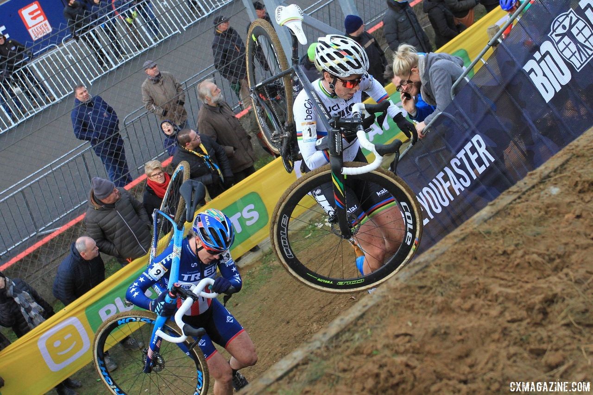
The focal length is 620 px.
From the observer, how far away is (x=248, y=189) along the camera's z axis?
8617 mm

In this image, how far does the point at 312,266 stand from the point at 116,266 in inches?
129

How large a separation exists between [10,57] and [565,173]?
7338mm

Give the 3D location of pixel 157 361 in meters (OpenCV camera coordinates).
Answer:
(-1.37, 1.62, 6.15)

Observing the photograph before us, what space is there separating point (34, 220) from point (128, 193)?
5.88ft

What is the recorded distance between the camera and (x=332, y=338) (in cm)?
414

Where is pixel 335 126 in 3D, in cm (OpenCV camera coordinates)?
(32, -58, 509)

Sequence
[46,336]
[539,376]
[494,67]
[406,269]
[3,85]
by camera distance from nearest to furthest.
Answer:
1. [539,376]
2. [406,269]
3. [494,67]
4. [46,336]
5. [3,85]

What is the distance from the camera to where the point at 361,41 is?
949 cm

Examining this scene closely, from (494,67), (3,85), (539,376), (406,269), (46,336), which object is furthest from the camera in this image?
(3,85)

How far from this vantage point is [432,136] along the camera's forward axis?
6.41m

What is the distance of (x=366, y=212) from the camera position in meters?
5.88

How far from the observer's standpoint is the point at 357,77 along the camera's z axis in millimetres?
5320

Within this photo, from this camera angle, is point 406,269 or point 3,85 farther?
point 3,85

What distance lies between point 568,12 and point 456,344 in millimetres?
3754

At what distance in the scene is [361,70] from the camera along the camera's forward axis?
5211 millimetres

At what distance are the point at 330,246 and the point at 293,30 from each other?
144 inches

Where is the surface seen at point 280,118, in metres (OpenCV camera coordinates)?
(-0.16, -0.81, 6.41)

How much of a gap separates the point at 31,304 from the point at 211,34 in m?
4.97

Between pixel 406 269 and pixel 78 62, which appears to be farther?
pixel 78 62

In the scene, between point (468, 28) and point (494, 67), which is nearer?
point (494, 67)

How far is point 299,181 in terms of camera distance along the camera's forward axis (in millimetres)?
5137

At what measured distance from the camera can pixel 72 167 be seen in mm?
9234
